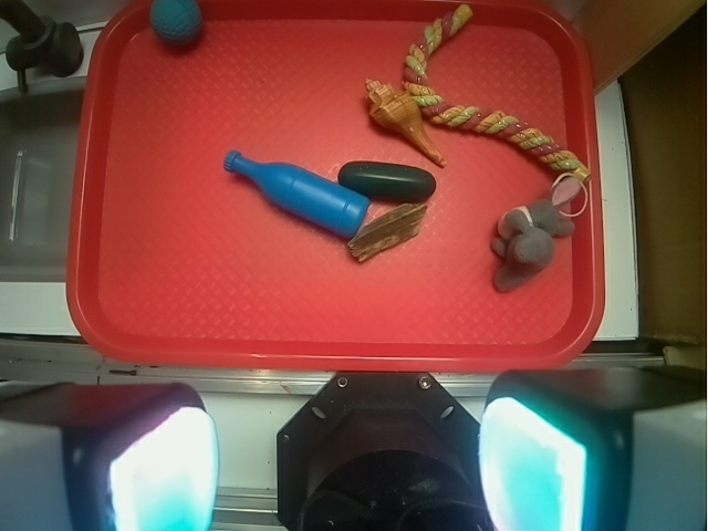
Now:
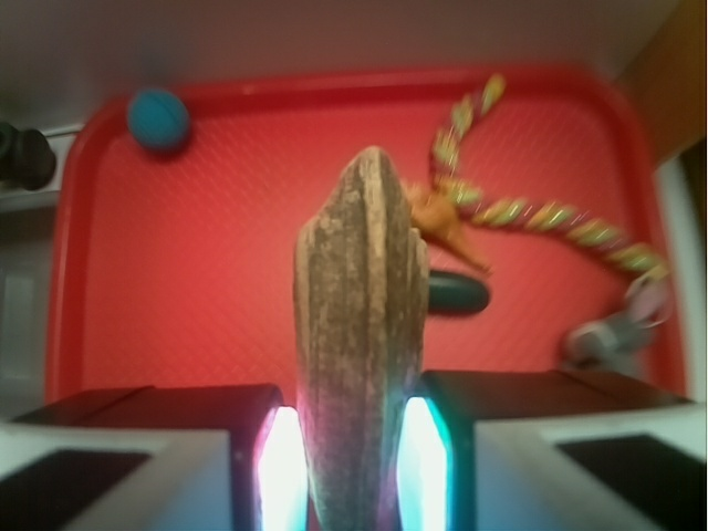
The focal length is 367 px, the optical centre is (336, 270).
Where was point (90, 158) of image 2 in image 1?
[114, 49]
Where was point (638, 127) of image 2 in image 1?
[585, 56]
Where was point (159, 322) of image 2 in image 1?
[168, 187]
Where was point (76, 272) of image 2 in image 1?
[100, 143]
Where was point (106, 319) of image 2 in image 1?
[124, 183]
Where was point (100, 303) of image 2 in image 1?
[118, 170]
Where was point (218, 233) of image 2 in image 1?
[221, 118]
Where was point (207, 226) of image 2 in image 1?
[212, 111]
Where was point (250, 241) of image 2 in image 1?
[247, 125]
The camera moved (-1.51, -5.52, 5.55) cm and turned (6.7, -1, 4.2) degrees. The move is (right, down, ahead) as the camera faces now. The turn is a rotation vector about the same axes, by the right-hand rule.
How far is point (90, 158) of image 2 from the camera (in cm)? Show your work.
Match in image 1: (114, 49)
Lens distortion: too large to triangulate
Depth ≈ 24.8 cm
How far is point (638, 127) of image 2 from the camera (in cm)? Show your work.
Match in image 1: (585, 56)
Lens distortion: too large to triangulate
Depth ≈ 23.0 cm
